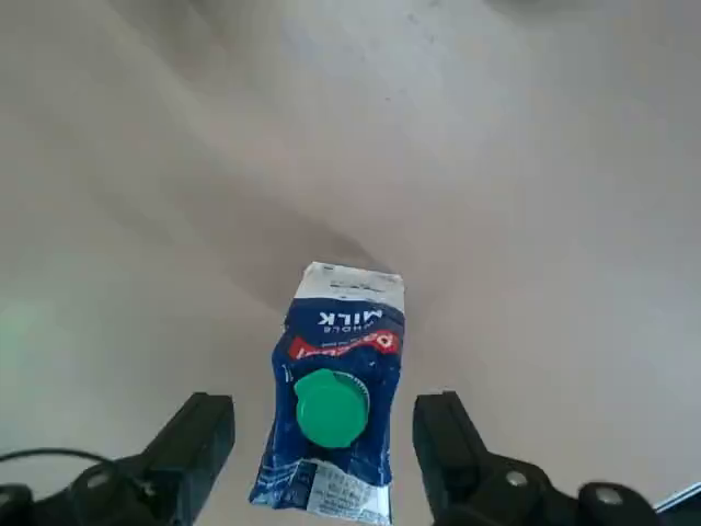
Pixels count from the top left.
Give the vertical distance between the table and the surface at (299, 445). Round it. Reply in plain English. It's 19cm up.
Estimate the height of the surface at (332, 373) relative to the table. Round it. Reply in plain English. Its height is 18cm.
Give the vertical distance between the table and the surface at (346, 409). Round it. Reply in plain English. It's 19cm up.
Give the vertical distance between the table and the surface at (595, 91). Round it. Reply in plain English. It's 0cm up.
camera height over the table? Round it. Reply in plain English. The camera is at 35cm.
